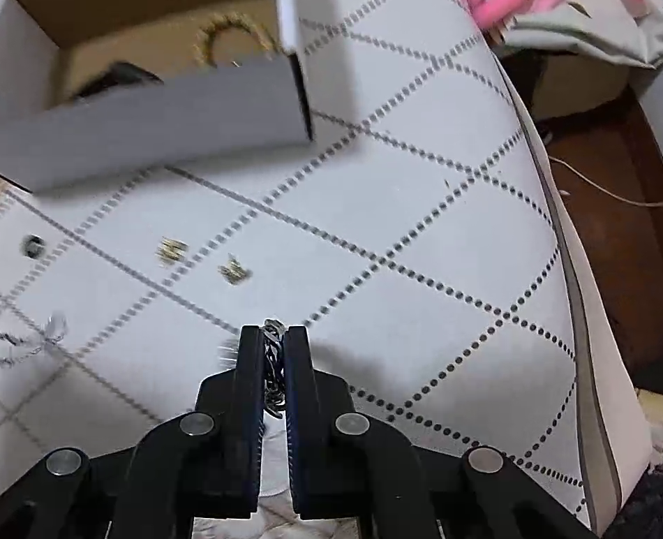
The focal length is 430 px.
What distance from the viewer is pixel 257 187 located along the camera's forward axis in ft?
0.667

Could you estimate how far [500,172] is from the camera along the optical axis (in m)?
0.196

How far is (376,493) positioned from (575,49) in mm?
603

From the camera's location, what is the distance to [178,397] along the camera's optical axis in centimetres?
18.6

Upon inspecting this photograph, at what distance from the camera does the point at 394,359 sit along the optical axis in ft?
0.605

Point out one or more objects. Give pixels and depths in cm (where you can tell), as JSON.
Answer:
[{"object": "thick silver link bracelet", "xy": [273, 376]}, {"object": "thin chain", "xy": [11, 346]}, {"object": "open white cardboard box", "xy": [151, 125], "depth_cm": 16.8}]

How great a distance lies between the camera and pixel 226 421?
0.082m

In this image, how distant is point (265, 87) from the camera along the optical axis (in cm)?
15.6

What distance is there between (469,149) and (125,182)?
0.590 feet

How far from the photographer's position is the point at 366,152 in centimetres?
20.3

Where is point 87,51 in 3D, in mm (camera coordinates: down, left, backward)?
(-145, 161, -227)

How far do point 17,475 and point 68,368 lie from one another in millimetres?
82

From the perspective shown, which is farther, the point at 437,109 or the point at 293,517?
the point at 437,109

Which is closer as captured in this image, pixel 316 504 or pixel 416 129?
pixel 316 504

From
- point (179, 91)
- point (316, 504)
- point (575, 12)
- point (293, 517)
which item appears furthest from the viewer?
point (575, 12)

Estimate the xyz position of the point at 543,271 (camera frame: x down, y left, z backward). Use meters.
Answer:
(0.003, -0.101, -0.188)

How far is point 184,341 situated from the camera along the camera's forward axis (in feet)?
0.625

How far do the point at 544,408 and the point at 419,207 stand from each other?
11.2 centimetres
